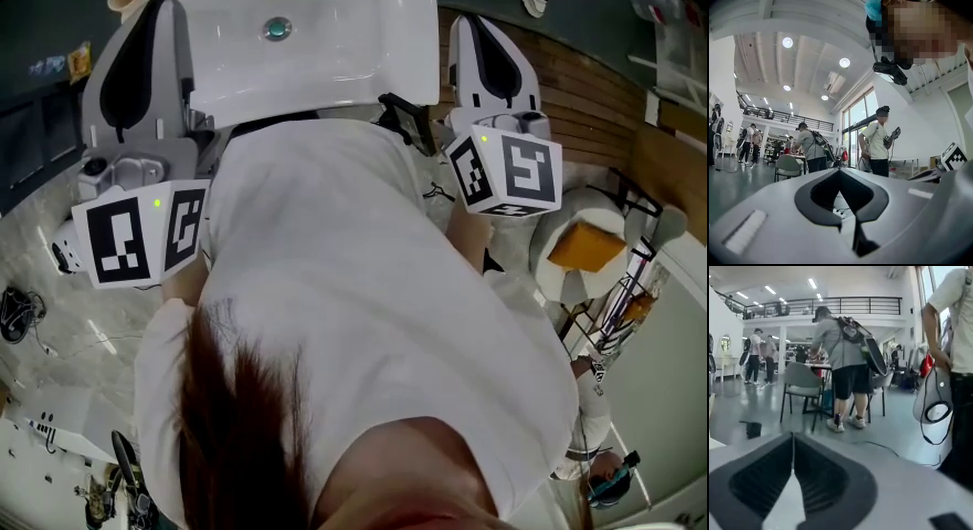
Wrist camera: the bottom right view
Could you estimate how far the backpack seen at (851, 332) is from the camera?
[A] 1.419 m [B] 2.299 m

A

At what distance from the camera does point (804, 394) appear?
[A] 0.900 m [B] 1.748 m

B

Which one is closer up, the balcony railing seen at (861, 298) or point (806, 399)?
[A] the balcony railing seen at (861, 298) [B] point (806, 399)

B

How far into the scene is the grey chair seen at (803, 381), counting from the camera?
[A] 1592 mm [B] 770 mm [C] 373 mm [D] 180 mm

A

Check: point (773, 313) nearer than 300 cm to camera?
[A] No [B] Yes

A

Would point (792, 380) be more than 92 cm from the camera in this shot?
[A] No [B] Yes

B

